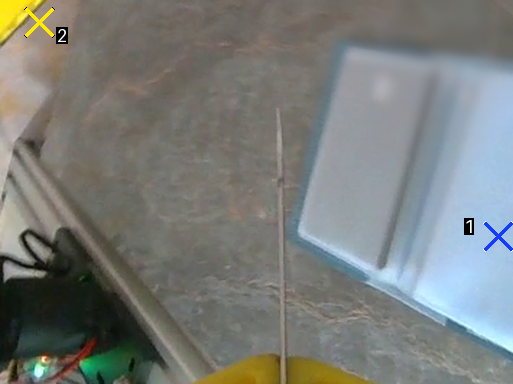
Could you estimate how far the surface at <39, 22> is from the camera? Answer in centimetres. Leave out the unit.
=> 66
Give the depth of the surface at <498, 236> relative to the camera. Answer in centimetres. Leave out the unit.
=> 20
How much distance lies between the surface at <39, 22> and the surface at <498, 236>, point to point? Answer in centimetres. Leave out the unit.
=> 61
